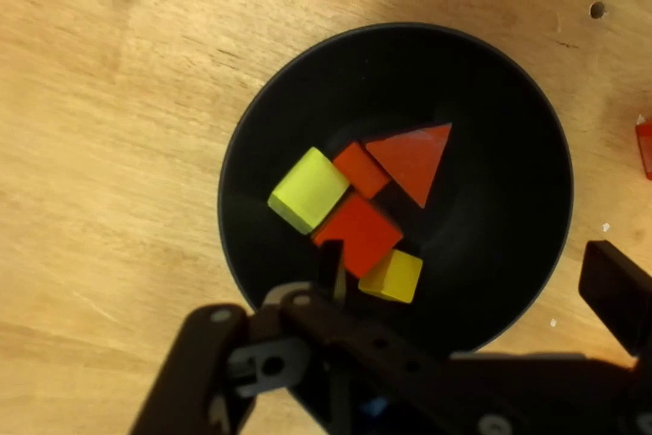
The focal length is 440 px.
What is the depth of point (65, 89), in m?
0.233
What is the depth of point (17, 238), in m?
0.249
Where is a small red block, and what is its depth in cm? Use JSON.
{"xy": [361, 168], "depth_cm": 22.8}
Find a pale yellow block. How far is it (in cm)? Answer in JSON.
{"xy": [310, 190], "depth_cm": 22.6}
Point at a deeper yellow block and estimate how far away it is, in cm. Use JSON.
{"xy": [393, 277], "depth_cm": 25.1}
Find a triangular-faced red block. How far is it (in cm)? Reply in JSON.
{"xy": [413, 161], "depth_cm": 22.8}
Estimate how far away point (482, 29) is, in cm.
25.8
